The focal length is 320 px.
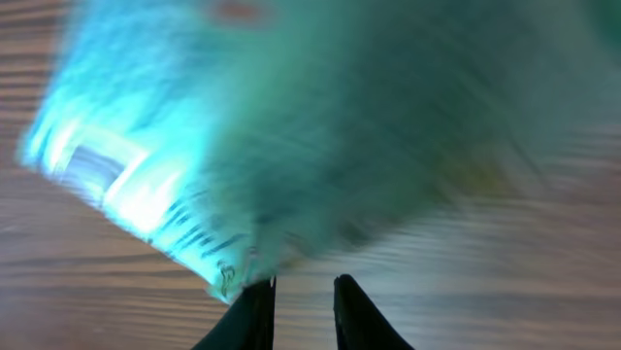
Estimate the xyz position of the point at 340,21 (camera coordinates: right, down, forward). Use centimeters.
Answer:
(0.7, -3.3, 6.8)

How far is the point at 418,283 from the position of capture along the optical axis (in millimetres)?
106

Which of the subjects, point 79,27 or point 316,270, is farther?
point 316,270

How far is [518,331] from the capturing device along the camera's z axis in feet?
0.352

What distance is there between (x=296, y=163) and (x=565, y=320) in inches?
3.93

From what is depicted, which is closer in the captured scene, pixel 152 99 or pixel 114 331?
pixel 152 99

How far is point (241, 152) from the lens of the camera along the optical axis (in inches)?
3.68

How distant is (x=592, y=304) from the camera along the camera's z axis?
9.4 centimetres

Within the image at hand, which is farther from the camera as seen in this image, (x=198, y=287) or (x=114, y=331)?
(x=114, y=331)

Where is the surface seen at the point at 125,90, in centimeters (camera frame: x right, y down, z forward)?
(-5.3, -2.4, 9.1)

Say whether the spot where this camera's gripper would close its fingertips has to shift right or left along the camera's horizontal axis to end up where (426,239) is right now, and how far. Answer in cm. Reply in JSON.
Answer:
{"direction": "right", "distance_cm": 3.6}

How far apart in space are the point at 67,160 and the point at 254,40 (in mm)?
88

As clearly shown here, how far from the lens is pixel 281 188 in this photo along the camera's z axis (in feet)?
0.319

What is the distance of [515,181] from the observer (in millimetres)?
78

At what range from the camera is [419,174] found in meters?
0.084

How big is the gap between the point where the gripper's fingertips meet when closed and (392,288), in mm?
34

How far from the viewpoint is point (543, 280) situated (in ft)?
0.306

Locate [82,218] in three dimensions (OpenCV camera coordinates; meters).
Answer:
(-0.094, 0.019, 0.130)

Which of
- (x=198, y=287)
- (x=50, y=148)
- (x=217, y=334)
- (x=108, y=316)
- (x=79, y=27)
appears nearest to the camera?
(x=217, y=334)

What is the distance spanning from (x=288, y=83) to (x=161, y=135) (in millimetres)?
46

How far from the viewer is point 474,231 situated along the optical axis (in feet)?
0.293

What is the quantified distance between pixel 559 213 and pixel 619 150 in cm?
2.0

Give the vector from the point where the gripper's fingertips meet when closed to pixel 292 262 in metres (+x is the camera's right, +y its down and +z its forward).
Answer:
(-0.005, -0.002, 0.020)

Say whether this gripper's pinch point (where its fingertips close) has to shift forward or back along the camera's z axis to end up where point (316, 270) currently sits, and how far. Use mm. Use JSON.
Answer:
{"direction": "forward", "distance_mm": 19}

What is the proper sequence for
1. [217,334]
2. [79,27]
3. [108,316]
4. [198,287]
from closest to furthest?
[217,334] → [79,27] → [198,287] → [108,316]

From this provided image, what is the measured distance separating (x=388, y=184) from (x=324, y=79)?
34 millimetres

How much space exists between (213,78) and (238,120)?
13mm
